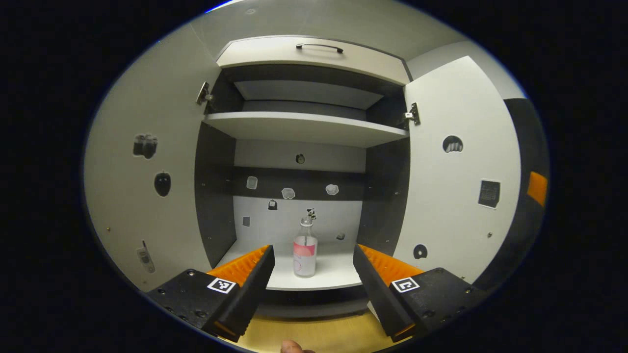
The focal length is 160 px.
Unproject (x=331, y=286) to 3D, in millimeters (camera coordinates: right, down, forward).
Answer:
(49, 324, 325)

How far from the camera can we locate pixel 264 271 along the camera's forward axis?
10.7 cm

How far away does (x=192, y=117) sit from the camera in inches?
8.23

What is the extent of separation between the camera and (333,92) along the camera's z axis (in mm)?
434

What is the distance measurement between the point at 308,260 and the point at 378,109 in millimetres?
576

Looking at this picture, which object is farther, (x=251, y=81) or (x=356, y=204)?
(x=356, y=204)

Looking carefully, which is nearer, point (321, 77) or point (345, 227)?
point (321, 77)

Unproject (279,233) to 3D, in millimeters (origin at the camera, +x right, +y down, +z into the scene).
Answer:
(-129, 240, 571)

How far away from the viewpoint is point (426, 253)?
0.215 m

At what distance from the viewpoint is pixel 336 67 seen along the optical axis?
0.278m

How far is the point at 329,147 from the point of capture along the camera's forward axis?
578 millimetres

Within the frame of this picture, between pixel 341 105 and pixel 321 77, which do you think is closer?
pixel 321 77

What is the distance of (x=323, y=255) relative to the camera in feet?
1.649

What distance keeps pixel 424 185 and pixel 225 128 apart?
19.97 inches

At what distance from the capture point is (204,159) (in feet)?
0.990

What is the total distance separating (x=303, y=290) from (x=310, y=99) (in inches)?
27.72

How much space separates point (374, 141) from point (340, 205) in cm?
29.5
